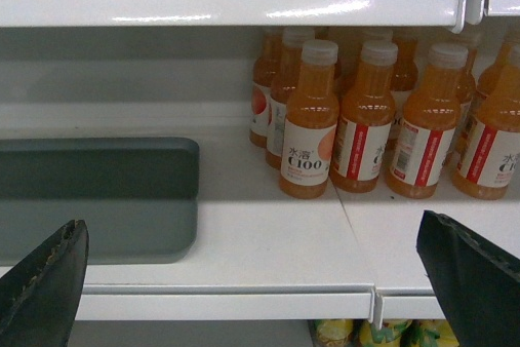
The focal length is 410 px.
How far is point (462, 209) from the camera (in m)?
0.521
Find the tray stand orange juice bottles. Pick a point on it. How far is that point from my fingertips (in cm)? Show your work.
Where the fingertips would meet: at (250, 232), depth ≈ 10.1 cm
Tray stand orange juice bottles: at (309, 131), depth ≈ 49.5 cm
Ahead = object depth − fingertip depth = 49.5 − 10.1 = 39.4 cm
Right of the fingertips ≈ 10.6 cm
Down from the fingertips ≈ -3.1 cm
Straight-line distance = √(ahead² + right² + down²) = √(39.4² + 10.6² + (-3.1)²) = 40.9 cm
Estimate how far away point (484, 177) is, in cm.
52.3
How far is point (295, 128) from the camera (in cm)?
50.0
